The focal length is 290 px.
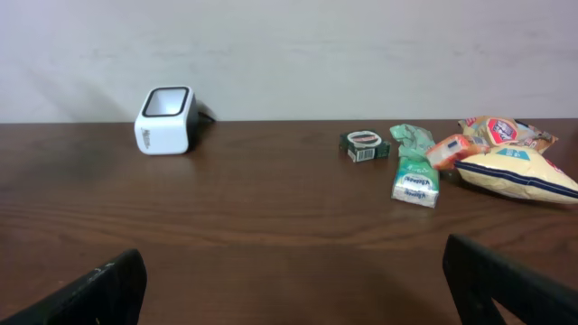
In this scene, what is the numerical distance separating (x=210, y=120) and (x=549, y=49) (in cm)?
65.4

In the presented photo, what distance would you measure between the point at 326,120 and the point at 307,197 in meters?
0.26

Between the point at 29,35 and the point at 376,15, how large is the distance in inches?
26.08

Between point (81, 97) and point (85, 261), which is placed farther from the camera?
point (81, 97)

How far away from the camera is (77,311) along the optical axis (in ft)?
0.21

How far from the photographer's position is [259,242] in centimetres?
32.9

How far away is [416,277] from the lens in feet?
0.93

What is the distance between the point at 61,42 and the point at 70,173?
11.35 inches

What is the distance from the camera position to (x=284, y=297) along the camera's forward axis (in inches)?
10.60

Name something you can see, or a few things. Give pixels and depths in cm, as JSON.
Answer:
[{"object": "small dark box", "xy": [363, 145], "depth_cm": 45.7}]

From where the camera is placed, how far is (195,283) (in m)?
0.29

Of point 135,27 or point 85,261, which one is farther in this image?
point 135,27

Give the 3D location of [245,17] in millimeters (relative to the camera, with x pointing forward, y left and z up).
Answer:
(522, 74, 257)

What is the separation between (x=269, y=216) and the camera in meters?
0.37

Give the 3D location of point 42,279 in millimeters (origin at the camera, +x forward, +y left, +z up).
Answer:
(295, 247, -120)

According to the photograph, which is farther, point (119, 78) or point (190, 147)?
point (119, 78)

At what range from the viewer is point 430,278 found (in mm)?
281

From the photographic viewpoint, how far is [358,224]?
0.35 m
